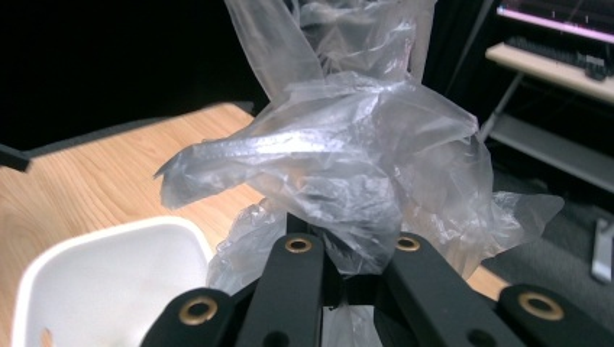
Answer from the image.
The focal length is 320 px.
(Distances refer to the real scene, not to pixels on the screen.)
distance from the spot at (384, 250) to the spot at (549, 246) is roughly 196.3 cm
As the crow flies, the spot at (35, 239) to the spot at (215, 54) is 91.3 cm.
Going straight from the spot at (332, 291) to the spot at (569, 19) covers 210.1 cm.
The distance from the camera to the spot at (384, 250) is 7.3 cm.
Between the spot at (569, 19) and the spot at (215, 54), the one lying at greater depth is the spot at (569, 19).
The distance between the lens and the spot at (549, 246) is 157.8 cm.
